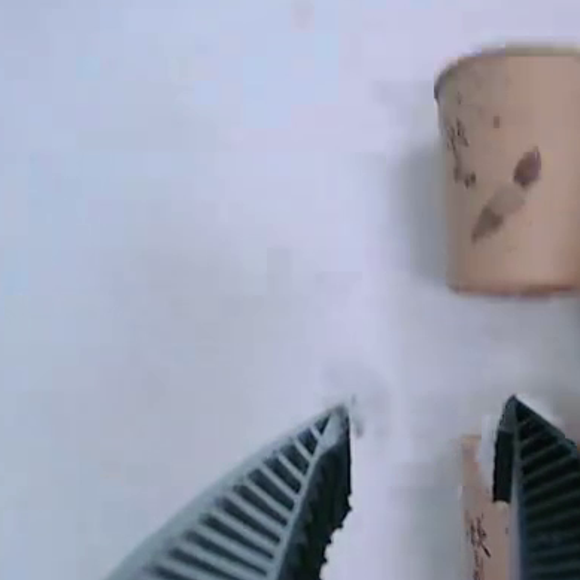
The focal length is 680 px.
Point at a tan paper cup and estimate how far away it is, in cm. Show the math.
Position in the image: (524, 109)
Edges: (526, 46), (526, 292)
Size in the image = 292 - 46 = 246 px
Physical size ≈ 8.2 cm
Depth = focal length * physical size / size in the image = 680 * 8.2 / 246 = 22.7 cm
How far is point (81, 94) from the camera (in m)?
0.350
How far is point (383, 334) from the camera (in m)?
0.297
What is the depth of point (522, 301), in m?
0.287
